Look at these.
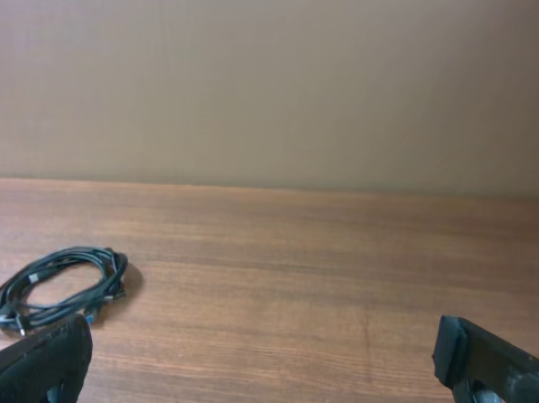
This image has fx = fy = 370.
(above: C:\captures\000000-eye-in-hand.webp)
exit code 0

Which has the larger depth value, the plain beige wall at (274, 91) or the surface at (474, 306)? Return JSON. {"value": "plain beige wall at (274, 91)"}
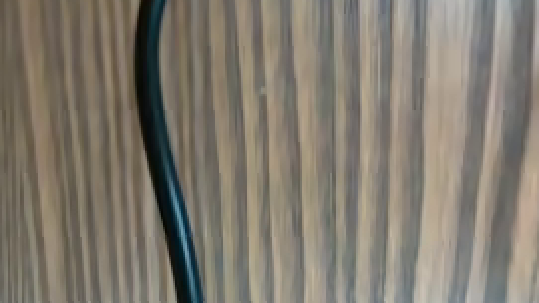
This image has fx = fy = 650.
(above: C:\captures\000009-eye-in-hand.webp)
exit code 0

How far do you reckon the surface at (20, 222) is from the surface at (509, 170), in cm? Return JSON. {"value_cm": 14.4}
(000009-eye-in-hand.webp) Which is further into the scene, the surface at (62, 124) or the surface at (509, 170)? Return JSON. {"value": "surface at (509, 170)"}
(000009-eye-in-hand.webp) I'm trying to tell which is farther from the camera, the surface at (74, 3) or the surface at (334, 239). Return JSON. {"value": "surface at (334, 239)"}
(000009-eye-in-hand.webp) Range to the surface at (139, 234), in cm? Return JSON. {"value_cm": 18.0}
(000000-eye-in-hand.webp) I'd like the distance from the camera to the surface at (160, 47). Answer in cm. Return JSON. {"value_cm": 56.2}
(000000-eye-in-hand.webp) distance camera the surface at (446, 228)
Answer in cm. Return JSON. {"value_cm": 51.8}
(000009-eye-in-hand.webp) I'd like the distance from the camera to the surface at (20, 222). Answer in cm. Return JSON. {"value_cm": 17.3}
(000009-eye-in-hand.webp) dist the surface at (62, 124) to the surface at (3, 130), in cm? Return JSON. {"value_cm": 1.6}
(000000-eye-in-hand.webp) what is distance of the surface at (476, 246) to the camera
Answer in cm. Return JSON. {"value_cm": 47.6}
